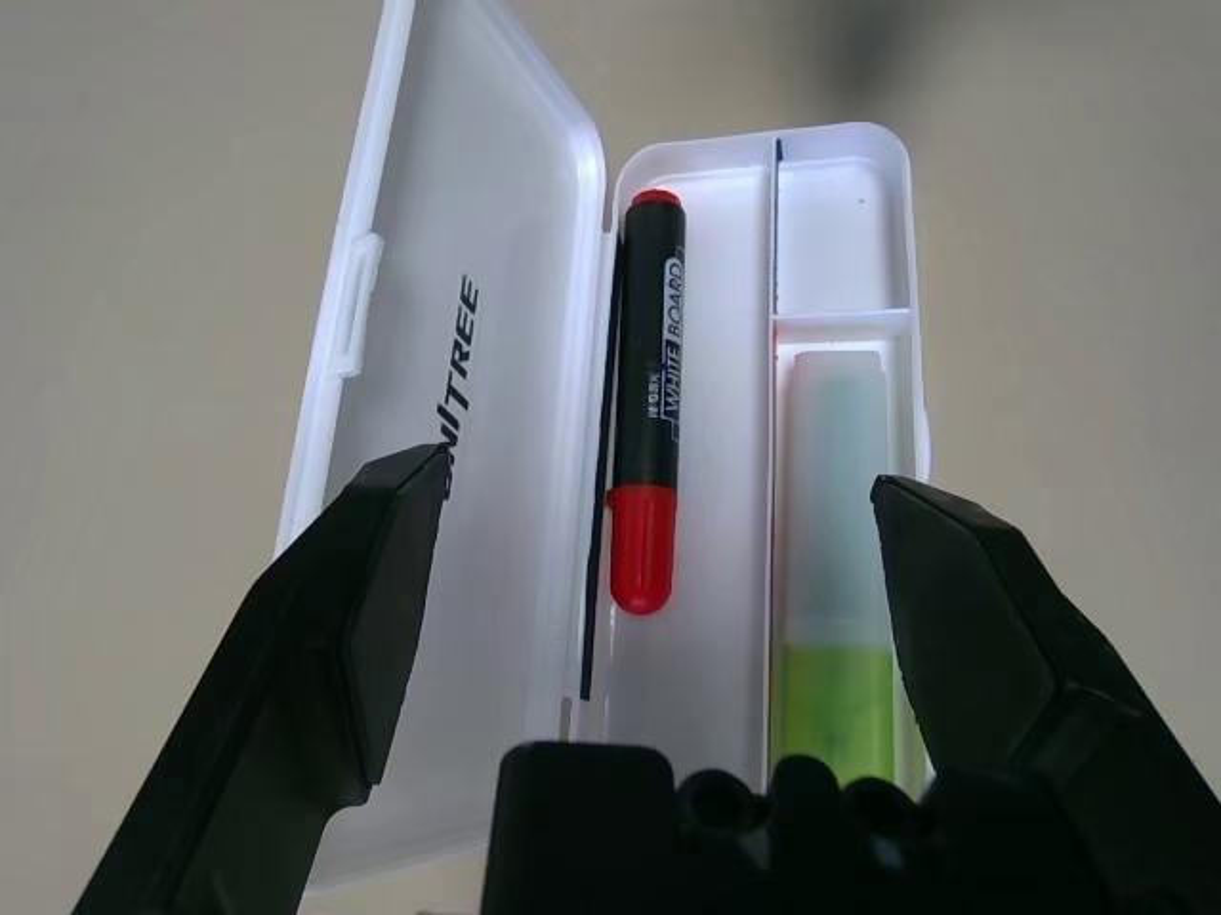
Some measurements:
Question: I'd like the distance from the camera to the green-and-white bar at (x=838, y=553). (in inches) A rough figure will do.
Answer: 7 inches, roughly.

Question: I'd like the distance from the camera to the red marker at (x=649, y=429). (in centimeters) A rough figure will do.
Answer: Estimated at 20 centimeters.

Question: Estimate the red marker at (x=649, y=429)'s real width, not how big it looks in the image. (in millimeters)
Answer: I'd estimate 17 millimeters.

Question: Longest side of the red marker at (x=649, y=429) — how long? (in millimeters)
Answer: I'd guess 126 millimeters.

